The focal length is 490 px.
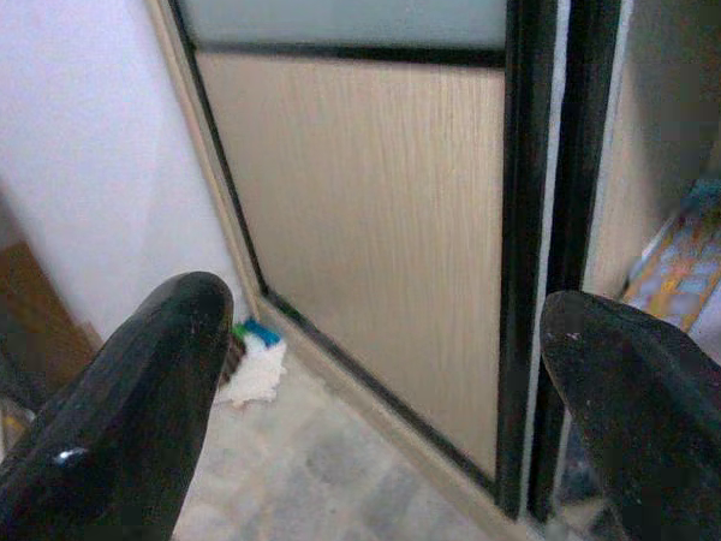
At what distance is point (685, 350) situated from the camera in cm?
7.0

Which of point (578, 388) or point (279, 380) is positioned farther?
point (279, 380)

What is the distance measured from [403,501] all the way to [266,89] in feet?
2.378

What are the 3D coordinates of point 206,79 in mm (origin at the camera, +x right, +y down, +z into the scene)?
(-300, -371, 955)

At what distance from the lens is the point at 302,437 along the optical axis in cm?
98.5

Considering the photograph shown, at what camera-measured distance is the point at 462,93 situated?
0.450m

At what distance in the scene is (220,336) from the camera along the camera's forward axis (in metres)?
0.093

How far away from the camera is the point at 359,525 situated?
0.824 metres

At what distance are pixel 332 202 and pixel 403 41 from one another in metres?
0.303

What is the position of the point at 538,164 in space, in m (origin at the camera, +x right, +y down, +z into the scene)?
(0.153, -0.091, 0.420)

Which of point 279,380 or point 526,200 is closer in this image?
point 526,200

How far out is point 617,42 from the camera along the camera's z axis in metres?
0.361

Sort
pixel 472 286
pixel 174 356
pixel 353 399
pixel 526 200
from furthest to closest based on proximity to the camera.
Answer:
1. pixel 353 399
2. pixel 472 286
3. pixel 526 200
4. pixel 174 356

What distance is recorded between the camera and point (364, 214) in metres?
0.689

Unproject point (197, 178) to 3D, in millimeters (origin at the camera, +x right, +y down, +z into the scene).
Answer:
(-380, -215, 1148)

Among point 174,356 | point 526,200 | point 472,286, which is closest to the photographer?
point 174,356

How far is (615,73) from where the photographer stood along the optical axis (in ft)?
1.225

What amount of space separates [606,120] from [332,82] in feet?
1.104

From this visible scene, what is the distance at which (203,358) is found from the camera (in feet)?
0.272

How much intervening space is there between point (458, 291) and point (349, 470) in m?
0.493

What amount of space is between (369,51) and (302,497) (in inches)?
29.23

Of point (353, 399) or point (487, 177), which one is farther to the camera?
point (353, 399)

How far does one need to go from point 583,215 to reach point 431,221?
0.568 ft
